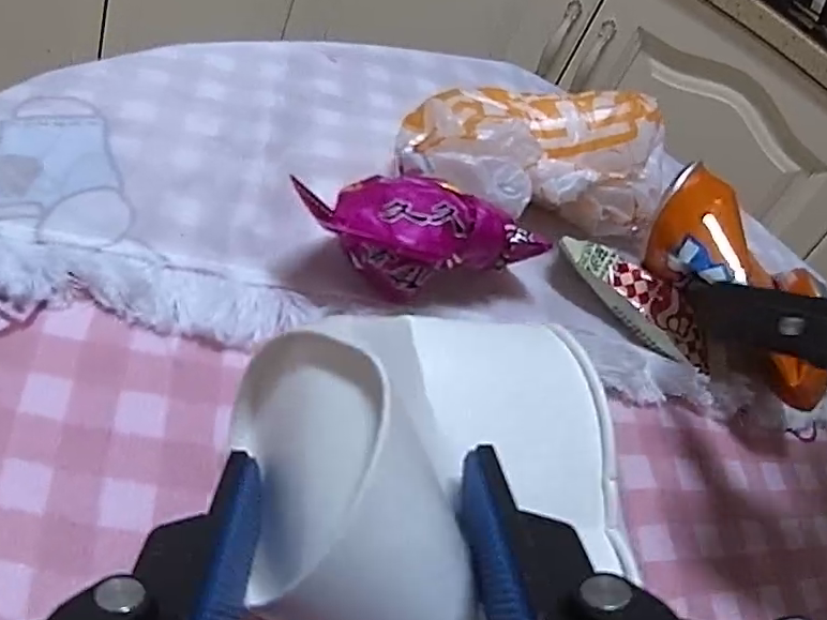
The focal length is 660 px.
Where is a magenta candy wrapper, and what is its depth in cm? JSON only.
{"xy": [416, 233], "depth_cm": 18.1}
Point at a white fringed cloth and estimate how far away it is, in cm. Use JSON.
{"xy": [53, 187], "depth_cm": 18.7}
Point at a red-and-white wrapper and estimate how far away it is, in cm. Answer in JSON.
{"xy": [637, 293], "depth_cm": 22.6}
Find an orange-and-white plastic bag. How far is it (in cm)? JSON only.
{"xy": [535, 149], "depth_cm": 22.5}
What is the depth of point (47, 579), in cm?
11.7
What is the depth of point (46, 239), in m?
0.17
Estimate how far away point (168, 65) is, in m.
0.25
